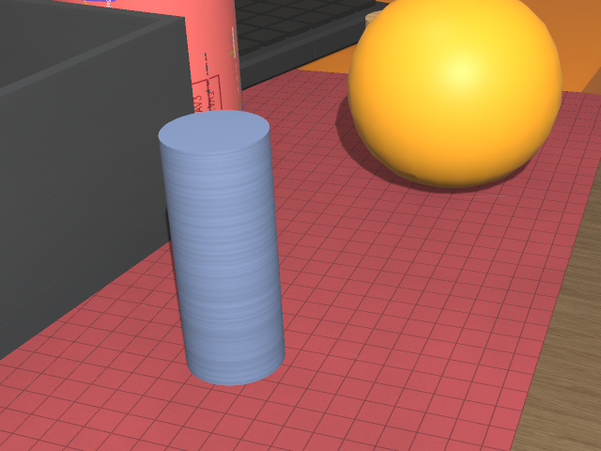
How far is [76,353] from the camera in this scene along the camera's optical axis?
11.43 inches

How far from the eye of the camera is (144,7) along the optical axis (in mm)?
373

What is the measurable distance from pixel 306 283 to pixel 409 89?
0.08m

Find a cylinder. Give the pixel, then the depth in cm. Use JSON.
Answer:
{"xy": [224, 243], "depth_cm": 25.2}

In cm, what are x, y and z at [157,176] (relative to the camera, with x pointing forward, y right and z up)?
(33.6, -4.9, 1.7)

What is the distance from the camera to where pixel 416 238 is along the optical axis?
34.3cm

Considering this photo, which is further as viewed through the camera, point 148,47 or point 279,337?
point 148,47

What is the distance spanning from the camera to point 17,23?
36.7 centimetres

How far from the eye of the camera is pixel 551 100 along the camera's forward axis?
1.139ft

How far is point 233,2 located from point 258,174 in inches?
6.94

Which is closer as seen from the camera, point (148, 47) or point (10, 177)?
point (10, 177)

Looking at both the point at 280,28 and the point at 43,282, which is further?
the point at 280,28

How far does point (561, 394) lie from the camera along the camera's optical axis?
4.332 ft

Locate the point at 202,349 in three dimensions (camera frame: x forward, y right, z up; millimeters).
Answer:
(270, -27, -34)

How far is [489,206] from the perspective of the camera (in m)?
0.36

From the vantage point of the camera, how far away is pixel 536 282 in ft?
1.03

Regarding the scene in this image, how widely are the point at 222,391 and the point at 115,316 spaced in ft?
0.18

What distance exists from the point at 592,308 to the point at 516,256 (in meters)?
1.24
